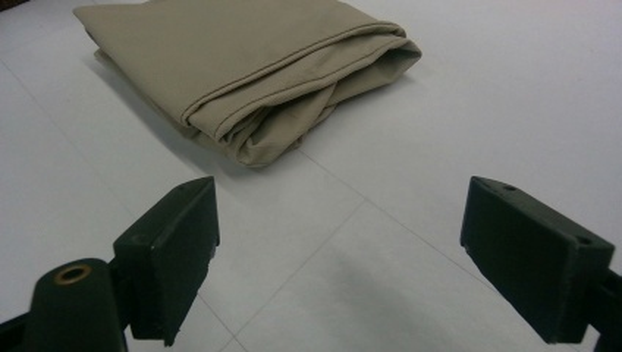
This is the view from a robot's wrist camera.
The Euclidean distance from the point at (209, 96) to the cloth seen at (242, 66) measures 2.9 cm.
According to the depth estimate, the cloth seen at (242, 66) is 18.0 cm from the camera.
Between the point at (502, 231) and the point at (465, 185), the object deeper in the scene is the point at (465, 185).
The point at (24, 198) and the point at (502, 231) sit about 23.5 cm from each other.
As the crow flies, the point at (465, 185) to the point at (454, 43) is 13.4 cm.
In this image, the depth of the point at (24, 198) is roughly 18.1 cm.
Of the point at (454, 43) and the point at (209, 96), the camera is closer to the point at (209, 96).
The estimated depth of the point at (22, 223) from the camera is 17.2 cm.
